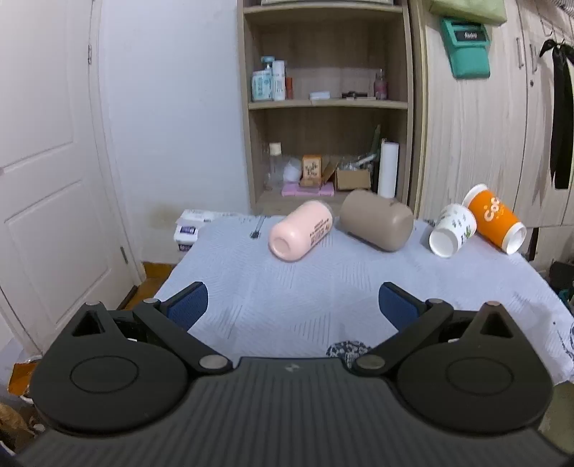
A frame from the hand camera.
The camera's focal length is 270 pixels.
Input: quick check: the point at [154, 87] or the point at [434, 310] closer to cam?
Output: the point at [434, 310]
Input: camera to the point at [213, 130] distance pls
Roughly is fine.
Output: 109 cm
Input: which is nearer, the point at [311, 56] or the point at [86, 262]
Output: the point at [311, 56]
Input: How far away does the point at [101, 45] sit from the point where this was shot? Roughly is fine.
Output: 87 cm
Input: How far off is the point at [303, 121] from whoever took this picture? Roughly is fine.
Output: 97 cm
